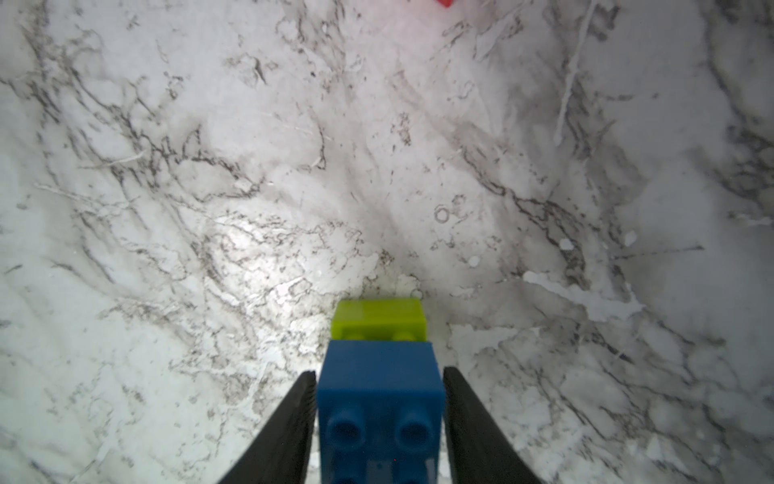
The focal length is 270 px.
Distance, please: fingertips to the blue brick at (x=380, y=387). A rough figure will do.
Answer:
3 cm from the fingertips.
